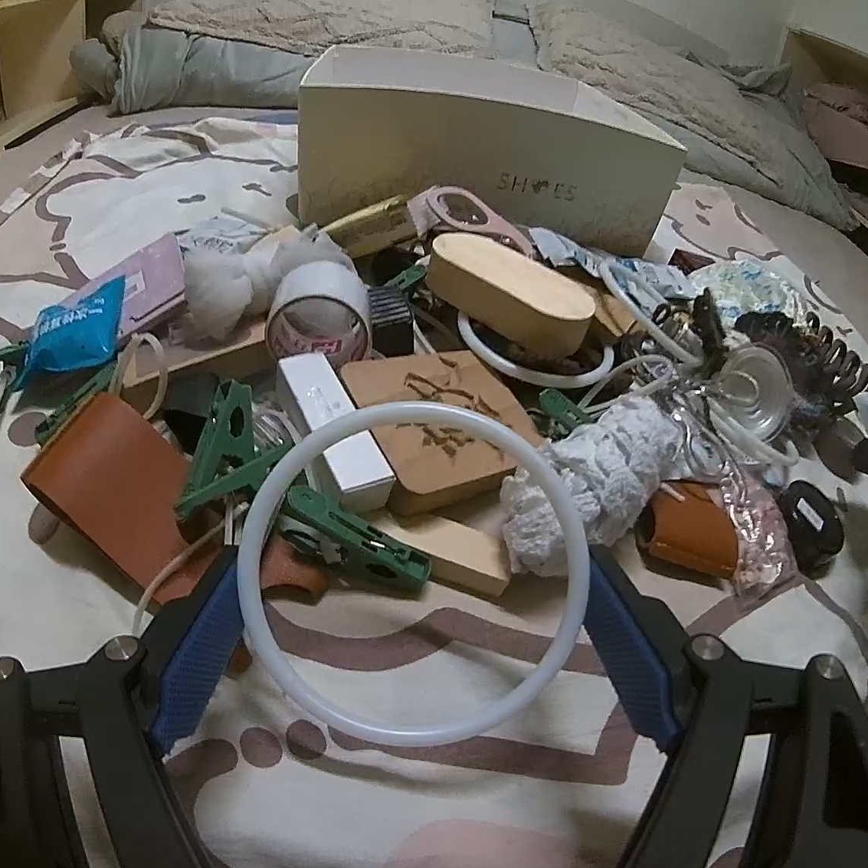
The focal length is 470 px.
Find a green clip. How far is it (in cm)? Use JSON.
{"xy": [377, 557], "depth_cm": 14.4}
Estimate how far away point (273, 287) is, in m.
0.199
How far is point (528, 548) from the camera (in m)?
0.141
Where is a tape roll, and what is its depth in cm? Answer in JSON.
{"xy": [322, 311], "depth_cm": 17.8}
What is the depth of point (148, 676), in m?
0.063
